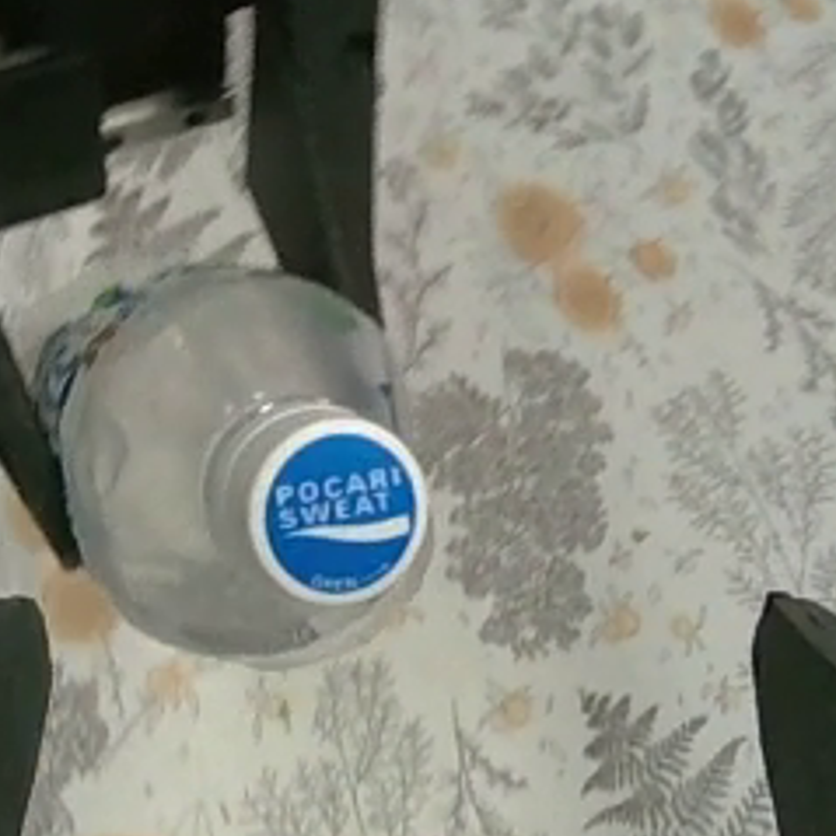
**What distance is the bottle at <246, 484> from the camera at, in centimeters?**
20.9 centimeters

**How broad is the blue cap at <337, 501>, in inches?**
1.1 inches

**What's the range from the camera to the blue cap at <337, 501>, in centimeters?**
21.0 centimeters

